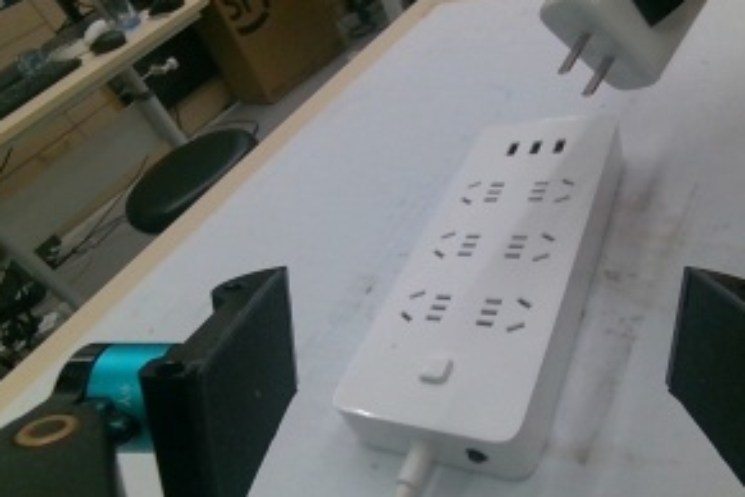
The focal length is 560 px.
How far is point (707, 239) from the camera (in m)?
0.269
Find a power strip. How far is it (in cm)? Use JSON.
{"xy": [454, 380], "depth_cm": 22.2}
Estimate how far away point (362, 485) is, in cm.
23.7
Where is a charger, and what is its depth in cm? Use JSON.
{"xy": [623, 26], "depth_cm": 18.6}
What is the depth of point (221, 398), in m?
0.076
